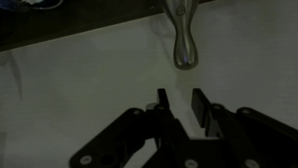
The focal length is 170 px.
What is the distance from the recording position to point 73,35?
39.6 centimetres

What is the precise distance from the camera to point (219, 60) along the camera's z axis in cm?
30.5

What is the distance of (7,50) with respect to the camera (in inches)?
17.83

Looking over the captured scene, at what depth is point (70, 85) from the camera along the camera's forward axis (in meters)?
0.39

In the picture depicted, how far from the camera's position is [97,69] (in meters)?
0.37

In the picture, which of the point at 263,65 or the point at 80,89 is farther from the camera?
the point at 80,89

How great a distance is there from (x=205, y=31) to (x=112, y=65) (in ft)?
0.64

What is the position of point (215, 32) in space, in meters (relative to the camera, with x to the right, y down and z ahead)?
(0.119, -0.094, 0.308)

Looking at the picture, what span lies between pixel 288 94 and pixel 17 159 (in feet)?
1.85

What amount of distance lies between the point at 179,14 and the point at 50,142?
0.38 meters

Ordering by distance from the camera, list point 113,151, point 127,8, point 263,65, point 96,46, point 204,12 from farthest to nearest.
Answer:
point 96,46, point 127,8, point 204,12, point 263,65, point 113,151

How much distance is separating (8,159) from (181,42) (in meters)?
0.48

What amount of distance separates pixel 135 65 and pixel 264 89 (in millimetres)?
234

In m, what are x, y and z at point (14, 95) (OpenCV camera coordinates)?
(-0.338, 0.027, 0.426)

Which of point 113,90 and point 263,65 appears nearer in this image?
point 263,65

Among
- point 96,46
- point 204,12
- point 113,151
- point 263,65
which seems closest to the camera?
point 113,151

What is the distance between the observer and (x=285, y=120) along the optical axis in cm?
26.8

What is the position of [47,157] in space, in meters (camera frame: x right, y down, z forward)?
(-0.228, 0.160, 0.378)

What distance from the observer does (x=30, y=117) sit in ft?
1.33

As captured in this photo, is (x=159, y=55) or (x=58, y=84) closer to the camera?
(x=159, y=55)

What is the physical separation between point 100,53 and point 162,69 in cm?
14.3

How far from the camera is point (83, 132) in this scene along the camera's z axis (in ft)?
1.21

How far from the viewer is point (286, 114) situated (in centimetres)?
27.0
